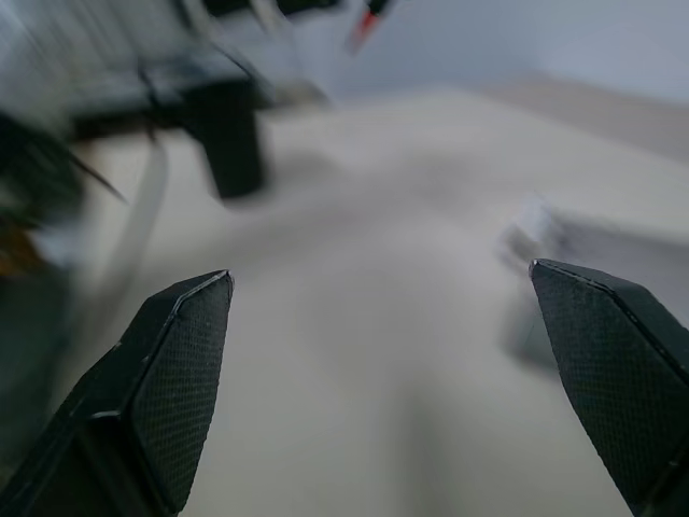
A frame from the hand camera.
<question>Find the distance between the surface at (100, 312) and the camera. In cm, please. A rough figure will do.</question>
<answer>29 centimeters.</answer>
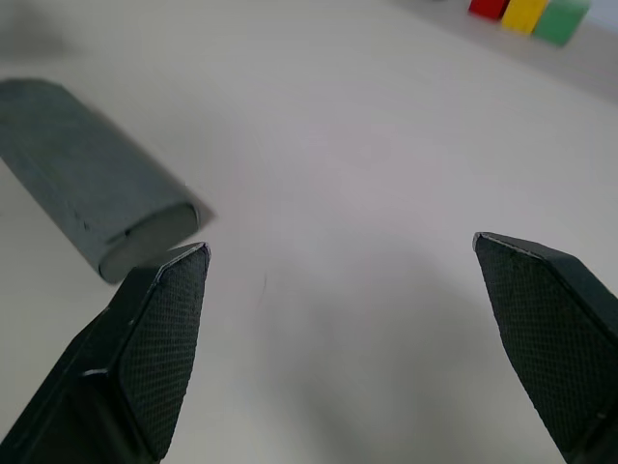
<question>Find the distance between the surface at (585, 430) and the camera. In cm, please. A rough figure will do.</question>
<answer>6 centimeters.</answer>
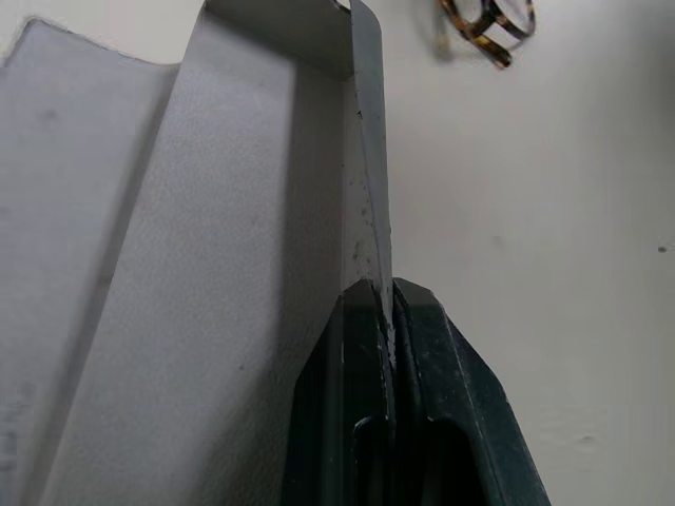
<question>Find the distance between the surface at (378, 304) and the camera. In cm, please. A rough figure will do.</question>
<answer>8 centimeters.</answer>
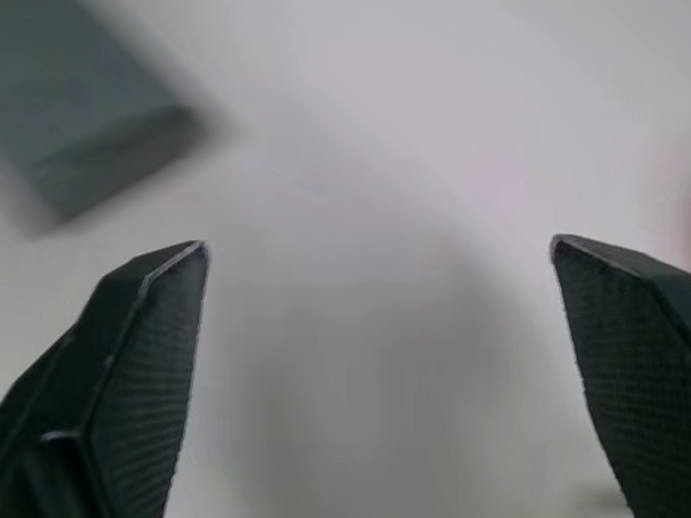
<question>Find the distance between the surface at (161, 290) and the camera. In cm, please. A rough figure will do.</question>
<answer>8 centimeters.</answer>
